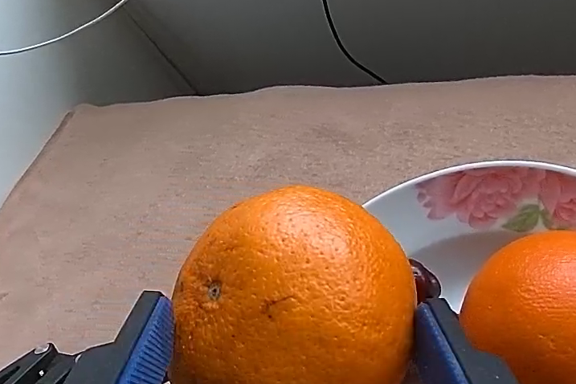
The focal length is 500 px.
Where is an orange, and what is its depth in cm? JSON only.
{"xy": [296, 289], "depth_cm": 10.3}
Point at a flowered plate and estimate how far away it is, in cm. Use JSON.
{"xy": [452, 217], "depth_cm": 19.1}
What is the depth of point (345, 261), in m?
0.11
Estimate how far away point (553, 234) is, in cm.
13.1
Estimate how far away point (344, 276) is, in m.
0.10
